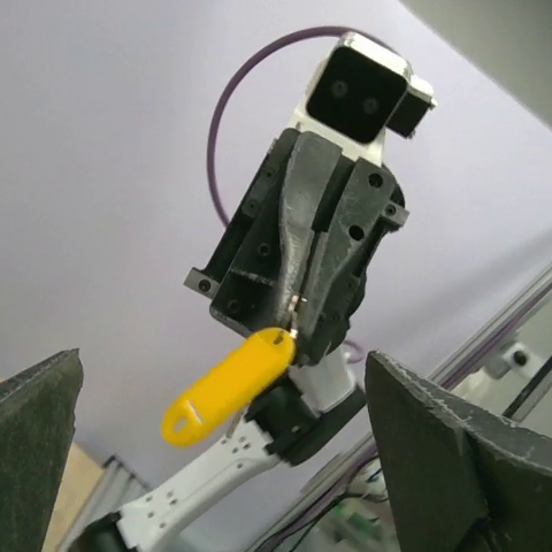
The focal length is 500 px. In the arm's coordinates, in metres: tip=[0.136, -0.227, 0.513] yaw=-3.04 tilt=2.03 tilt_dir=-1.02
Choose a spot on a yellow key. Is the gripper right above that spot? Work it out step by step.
Yellow key: pixel (253, 367)
Spot straight below the gripper: (197, 387)
Offset right in the picture: about 0.010 m
Offset up in the picture: about 0.005 m
Picture right, in the arm's axes = (cos(yaw), sin(yaw)) = (cos(-3.04), sin(-3.04)) = (-0.995, -0.101)
Picture up, in the arm's axes = (-sin(yaw), cos(yaw)) = (0.101, -0.995)
Move = offset right * picture right + offset up * picture up = 0.010 * (-0.995, -0.101) + 0.005 * (0.101, -0.995) = (-0.009, -0.006) m
Target = tip + move = (0.136, -0.227) + (-0.009, -0.006) = (0.127, -0.233) m
Length of the move = sqrt((-0.009)^2 + (-0.006)^2) = 0.011 m
Lined up (within 0.02 m)? 0.011 < 0.02, so yes
